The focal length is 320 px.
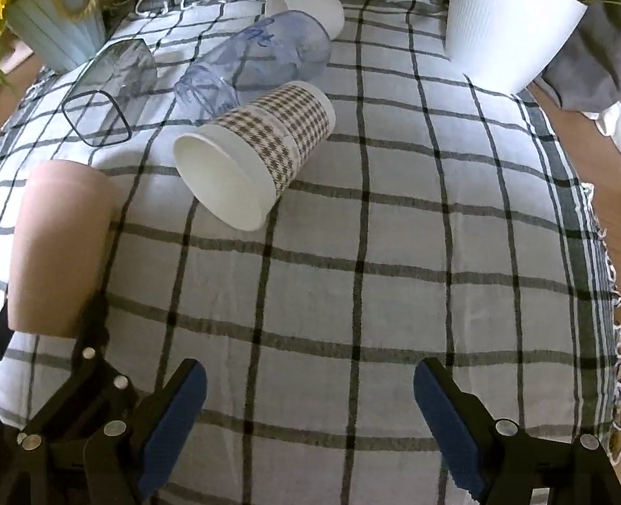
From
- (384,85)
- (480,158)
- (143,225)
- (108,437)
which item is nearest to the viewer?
(108,437)

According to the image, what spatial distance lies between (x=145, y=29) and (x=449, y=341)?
0.519m

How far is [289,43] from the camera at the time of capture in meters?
0.204

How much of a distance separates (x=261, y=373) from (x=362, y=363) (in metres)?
0.058

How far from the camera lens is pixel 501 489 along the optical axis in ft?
0.143

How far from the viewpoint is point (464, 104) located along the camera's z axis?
26.5cm

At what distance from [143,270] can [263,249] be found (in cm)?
8.4

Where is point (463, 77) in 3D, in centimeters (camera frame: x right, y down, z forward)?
(16.5, -19.3, 28.5)

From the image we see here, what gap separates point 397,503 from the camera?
0.141 metres

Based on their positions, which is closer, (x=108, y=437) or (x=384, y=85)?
(x=108, y=437)

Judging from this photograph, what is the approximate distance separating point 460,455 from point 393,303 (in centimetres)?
12.8

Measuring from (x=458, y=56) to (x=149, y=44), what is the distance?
37.1 centimetres

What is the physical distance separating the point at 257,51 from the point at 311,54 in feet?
0.159

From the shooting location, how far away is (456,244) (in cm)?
20.5

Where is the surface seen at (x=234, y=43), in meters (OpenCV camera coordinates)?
(-0.054, -0.154, 0.194)

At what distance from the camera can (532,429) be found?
15.4 centimetres

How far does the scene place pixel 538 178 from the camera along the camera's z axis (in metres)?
0.232

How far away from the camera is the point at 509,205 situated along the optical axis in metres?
0.220

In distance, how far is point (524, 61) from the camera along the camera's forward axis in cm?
23.2

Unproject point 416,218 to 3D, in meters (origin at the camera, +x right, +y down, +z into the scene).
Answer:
(0.073, -0.024, 0.213)

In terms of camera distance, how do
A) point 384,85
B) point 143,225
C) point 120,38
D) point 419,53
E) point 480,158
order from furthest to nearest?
1. point 120,38
2. point 419,53
3. point 384,85
4. point 480,158
5. point 143,225

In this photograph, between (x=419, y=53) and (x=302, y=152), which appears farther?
(x=419, y=53)

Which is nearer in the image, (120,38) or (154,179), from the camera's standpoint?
(154,179)
